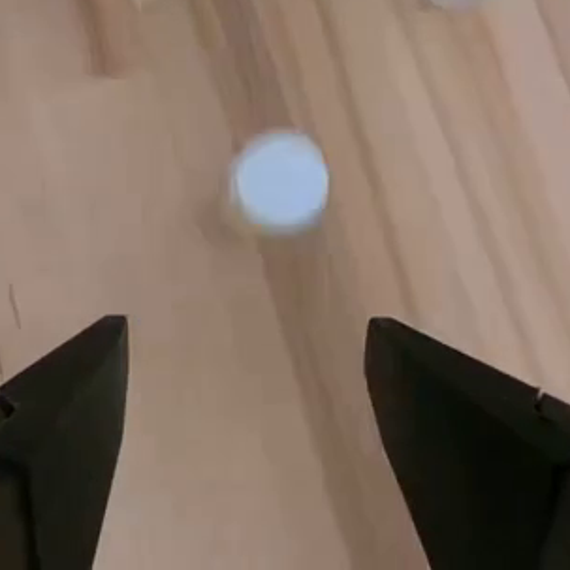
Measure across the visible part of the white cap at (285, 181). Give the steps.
Real size ≈ 2.8 cm
Edges: (230, 181), (328, 181)
Size in the image = 328 - 230 = 98 px
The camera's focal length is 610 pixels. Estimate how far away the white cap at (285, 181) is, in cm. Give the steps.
Depth = focal length * real size / size in the image = 610 * 2.8 / 98 = 17.4 cm
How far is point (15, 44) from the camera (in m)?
0.229
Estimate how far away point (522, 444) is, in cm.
6.3
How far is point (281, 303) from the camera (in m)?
0.227
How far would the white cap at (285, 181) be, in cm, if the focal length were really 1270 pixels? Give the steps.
Depth = focal length * real size / size in the image = 1270 * 2.8 / 98 = 36.3 cm
